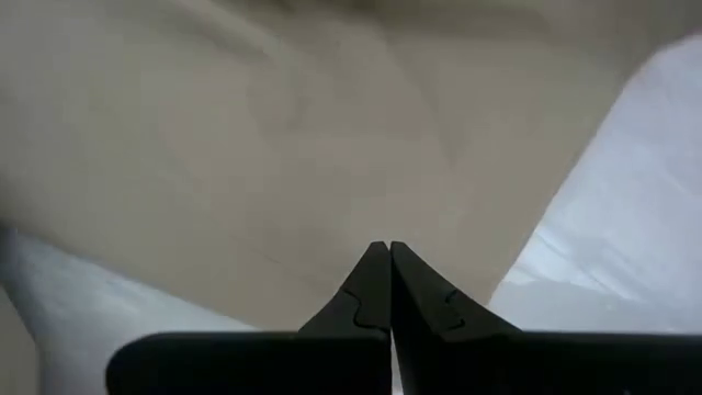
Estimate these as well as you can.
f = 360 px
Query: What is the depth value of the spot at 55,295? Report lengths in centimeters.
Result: 13.6 centimeters
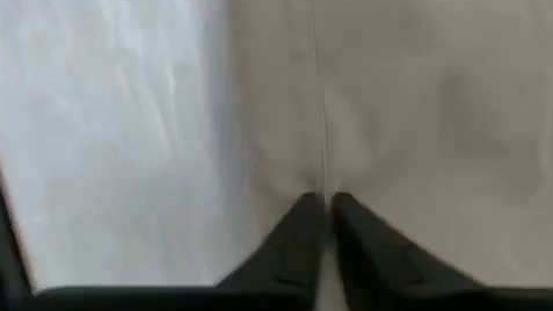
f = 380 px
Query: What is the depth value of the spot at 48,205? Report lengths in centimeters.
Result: 14.2 centimeters
